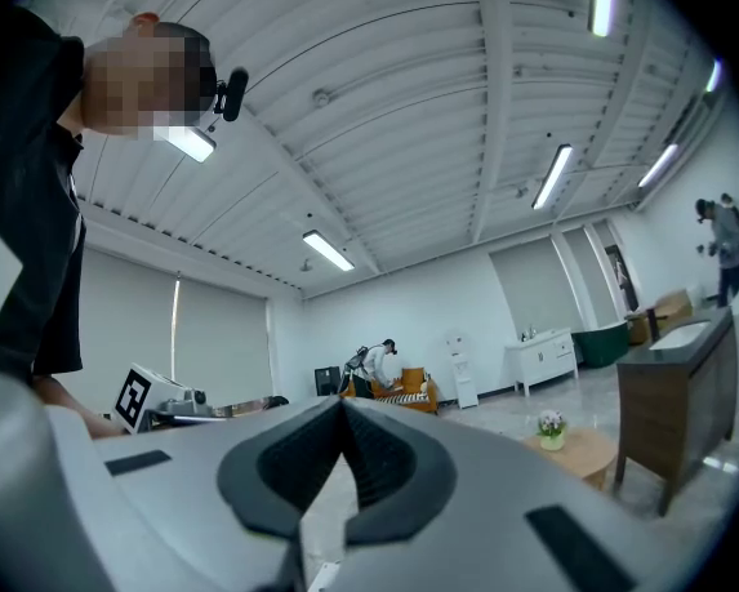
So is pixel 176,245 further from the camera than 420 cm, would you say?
no
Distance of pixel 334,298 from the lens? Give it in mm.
Close to 4339 mm.
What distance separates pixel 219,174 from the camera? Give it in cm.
About 134.7 cm.
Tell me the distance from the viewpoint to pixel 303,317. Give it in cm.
436.7 cm, roughly.
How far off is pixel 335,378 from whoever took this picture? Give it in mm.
About 3643 mm.
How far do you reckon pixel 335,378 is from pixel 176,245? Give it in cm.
Around 353.8 cm, point to point.
